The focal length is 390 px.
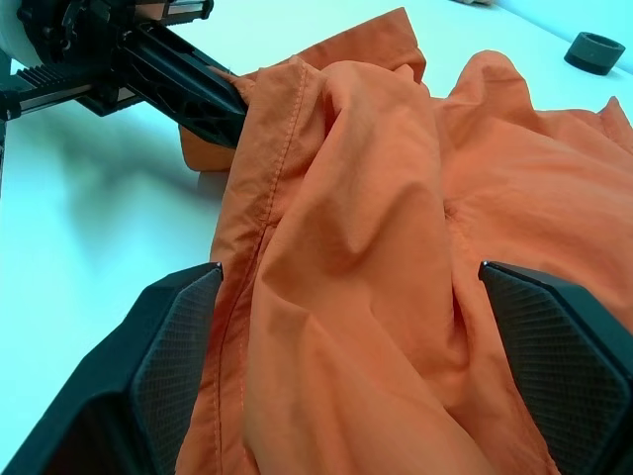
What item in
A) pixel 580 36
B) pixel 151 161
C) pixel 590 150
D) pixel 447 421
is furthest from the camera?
pixel 580 36

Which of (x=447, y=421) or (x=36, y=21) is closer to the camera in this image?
(x=447, y=421)

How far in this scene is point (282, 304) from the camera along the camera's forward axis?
12.8 cm

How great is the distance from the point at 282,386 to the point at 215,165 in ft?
0.435

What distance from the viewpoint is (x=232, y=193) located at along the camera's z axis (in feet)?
0.464

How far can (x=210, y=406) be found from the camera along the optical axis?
119 mm

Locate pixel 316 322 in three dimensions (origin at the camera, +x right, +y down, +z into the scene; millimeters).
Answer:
(0, 29, 133)

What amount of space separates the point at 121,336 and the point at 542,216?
7.62 inches

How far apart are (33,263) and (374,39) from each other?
214 mm

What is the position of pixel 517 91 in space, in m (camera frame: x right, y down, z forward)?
(0.158, -0.113, 0.304)

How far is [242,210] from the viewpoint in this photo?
0.462 feet

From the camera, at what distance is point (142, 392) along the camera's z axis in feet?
0.195

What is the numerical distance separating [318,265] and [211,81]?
0.320 feet

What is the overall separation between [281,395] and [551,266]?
0.132 m

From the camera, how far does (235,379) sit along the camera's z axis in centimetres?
12.6

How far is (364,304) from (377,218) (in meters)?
0.037

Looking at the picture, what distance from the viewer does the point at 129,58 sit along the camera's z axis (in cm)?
17.1

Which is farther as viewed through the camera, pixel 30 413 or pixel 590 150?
pixel 590 150

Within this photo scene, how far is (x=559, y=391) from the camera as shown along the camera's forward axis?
71 millimetres

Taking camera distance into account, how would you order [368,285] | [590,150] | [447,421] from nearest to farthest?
[447,421] < [368,285] < [590,150]

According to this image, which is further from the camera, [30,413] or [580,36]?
[580,36]

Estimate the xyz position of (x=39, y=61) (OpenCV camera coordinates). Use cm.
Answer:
(-12.2, -7.8, 17.1)

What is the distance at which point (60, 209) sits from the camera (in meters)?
0.177
